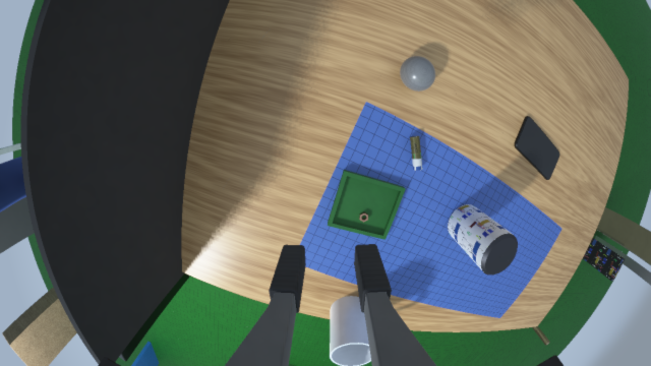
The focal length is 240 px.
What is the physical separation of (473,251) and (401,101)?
23.7cm

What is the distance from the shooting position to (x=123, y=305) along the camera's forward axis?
21.7cm

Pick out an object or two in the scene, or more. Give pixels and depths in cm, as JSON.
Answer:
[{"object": "can", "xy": [482, 239], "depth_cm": 26.4}, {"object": "ball", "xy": [417, 73], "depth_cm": 26.2}, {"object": "tray", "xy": [366, 200], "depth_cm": 35.5}, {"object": "phone", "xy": [536, 147], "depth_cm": 31.6}, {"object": "battery", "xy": [416, 153], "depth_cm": 32.2}, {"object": "mug", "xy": [348, 332], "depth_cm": 32.4}]

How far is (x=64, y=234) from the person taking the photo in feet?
0.393

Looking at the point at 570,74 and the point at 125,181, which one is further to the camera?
the point at 570,74

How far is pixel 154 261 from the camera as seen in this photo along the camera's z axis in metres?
0.299

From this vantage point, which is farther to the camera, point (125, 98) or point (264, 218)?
point (264, 218)

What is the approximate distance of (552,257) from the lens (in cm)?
39.2

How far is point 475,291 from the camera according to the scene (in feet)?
1.345

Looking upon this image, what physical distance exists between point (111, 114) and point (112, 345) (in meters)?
0.308

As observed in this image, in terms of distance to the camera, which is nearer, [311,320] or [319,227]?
[319,227]

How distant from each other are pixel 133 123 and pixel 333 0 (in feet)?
1.024

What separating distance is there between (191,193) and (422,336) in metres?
1.804

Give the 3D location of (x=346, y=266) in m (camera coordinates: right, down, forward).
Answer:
(0.036, 0.145, 0.391)

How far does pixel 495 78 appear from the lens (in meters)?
0.297

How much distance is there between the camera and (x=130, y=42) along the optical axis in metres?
0.146

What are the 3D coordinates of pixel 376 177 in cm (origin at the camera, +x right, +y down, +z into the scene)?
(7.6, -0.8, 34.8)

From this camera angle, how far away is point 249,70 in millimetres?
309
